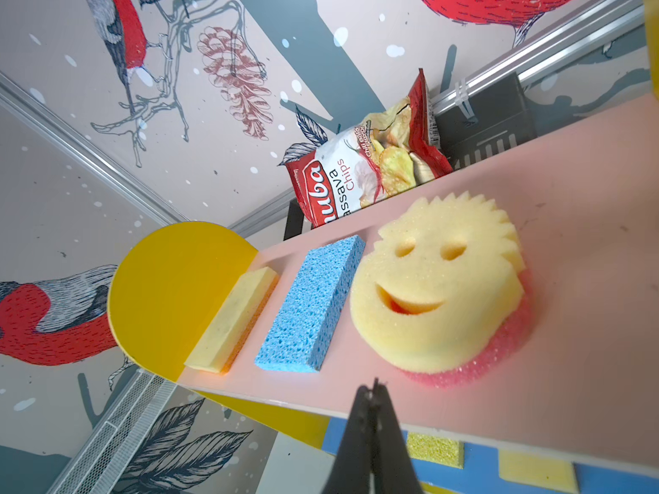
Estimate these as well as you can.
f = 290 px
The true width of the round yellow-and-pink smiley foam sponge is 88 millimetres.
